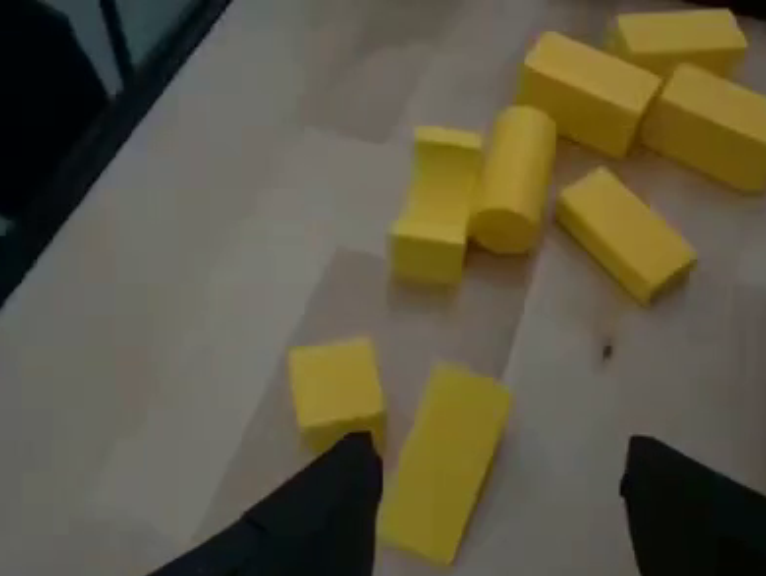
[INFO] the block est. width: 3 cm.
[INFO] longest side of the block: 7 cm.
